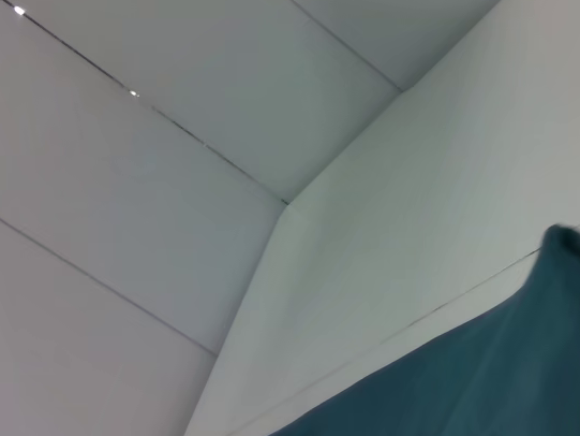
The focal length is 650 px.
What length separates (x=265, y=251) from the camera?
1.286 m

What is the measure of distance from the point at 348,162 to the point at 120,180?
41.5cm

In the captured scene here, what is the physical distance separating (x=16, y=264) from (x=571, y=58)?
2.733 ft

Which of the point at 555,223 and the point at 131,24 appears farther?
the point at 131,24

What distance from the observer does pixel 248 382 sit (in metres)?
0.902

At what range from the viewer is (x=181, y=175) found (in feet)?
4.131

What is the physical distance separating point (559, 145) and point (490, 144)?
0.126m

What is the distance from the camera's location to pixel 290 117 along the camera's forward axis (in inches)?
47.32

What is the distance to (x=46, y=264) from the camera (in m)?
1.049

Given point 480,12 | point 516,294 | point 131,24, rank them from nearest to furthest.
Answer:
point 516,294 < point 480,12 < point 131,24

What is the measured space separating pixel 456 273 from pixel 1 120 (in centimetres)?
86.1

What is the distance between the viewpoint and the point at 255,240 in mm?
1289

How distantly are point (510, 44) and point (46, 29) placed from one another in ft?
2.707

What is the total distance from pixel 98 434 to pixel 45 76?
0.635 metres

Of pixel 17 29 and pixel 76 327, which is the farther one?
pixel 17 29

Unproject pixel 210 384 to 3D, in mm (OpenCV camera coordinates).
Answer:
(-129, 271, 1065)

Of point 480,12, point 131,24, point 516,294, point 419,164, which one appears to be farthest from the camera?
point 131,24

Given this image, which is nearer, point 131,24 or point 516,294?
point 516,294

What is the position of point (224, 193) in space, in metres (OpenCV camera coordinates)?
(-0.130, -0.048, 1.294)

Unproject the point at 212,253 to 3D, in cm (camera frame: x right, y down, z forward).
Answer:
(-14.5, 6.7, 122.1)

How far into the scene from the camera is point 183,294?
115.3 cm

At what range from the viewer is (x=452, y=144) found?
30.32 inches

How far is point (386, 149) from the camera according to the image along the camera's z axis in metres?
1.004
